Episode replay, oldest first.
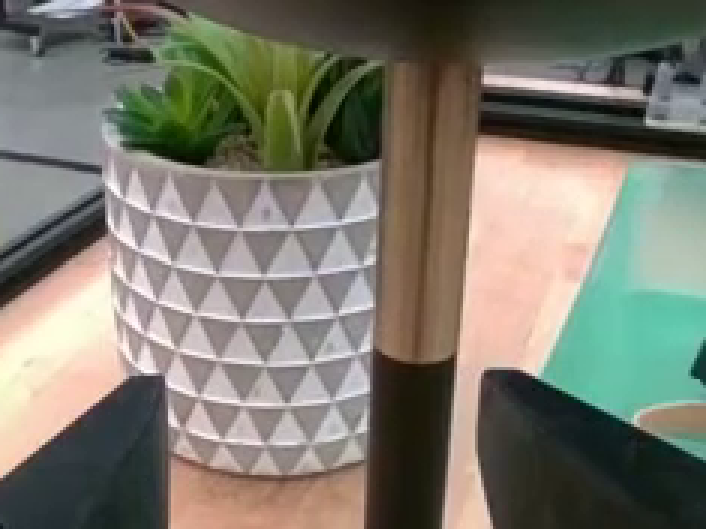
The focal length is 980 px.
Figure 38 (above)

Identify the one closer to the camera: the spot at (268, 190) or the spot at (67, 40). The spot at (268, 190)
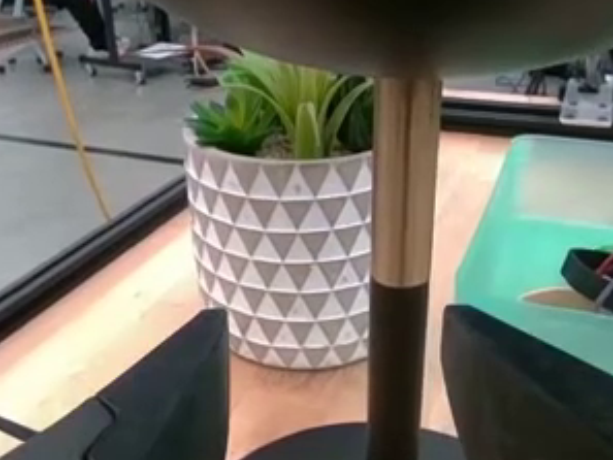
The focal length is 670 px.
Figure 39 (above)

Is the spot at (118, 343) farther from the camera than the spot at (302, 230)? Yep
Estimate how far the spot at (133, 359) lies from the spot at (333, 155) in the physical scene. 16.3 centimetres
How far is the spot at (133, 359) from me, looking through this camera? 38.0 centimetres
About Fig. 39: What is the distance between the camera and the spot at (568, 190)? 50.7 centimetres
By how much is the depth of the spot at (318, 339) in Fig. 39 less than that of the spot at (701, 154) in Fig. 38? 43.1 centimetres
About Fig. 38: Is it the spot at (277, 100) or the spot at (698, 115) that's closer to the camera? The spot at (277, 100)
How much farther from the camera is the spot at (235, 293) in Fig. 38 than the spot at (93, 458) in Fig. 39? 29.3 centimetres
